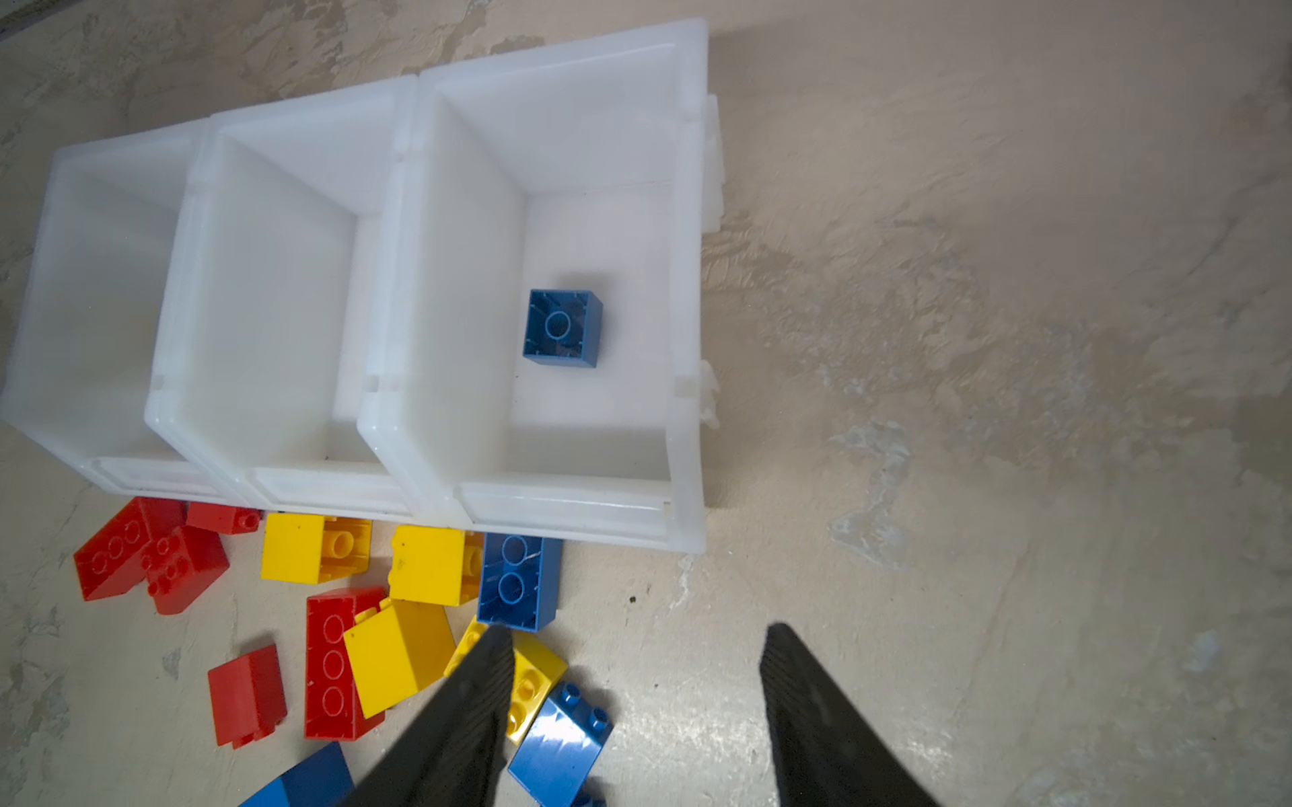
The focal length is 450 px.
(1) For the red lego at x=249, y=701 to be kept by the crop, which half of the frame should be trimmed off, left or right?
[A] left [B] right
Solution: [B] right
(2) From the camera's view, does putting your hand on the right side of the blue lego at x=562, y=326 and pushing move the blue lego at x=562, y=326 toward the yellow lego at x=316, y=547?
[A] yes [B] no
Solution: [A] yes
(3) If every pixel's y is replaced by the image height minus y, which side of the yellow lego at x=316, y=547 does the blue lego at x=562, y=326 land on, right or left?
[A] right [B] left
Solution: [A] right
